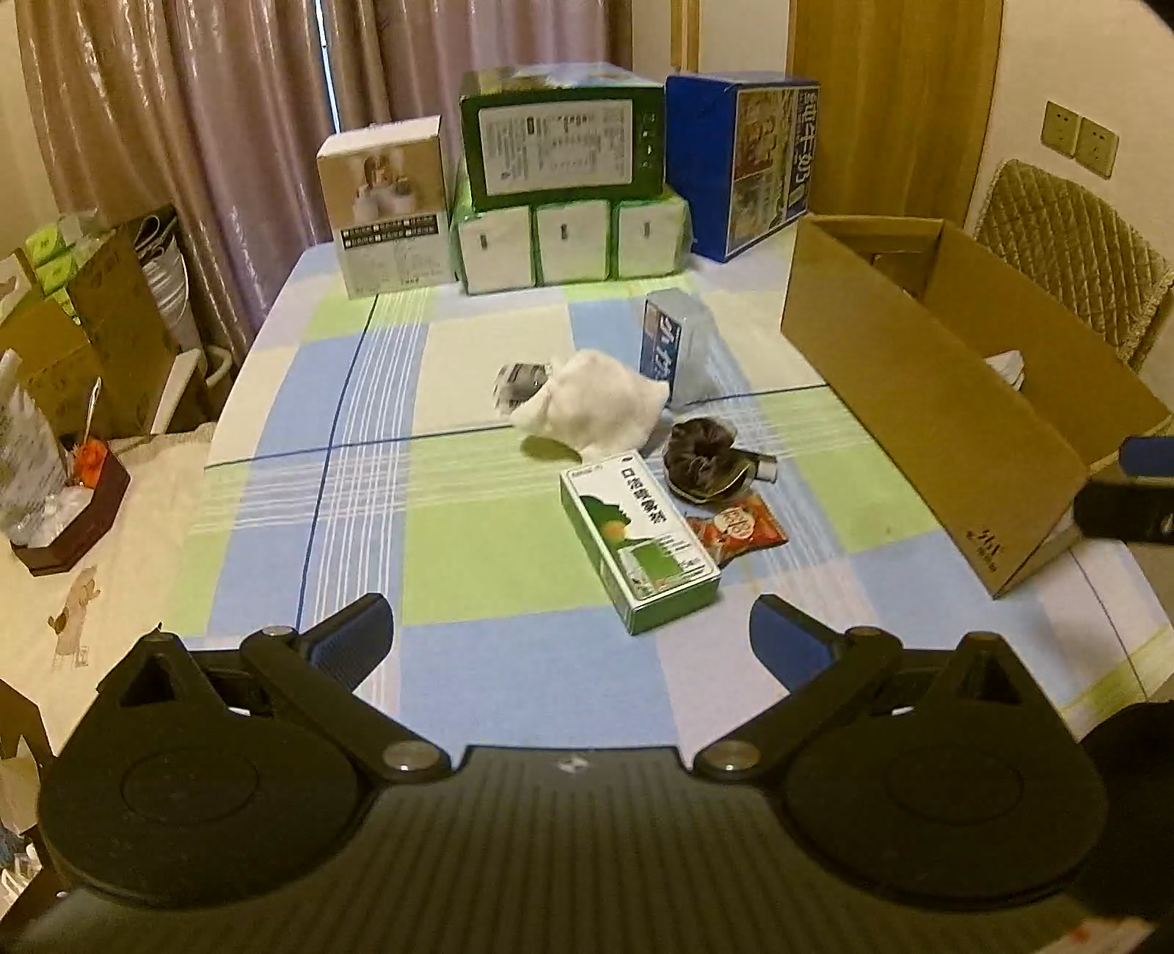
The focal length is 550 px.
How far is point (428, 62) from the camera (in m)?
1.144
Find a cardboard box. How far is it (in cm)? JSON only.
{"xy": [899, 310], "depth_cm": 34.3}
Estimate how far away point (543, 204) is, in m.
0.526
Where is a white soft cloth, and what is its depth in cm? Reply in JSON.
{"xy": [593, 405], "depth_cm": 38.0}
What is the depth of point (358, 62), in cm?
107.3
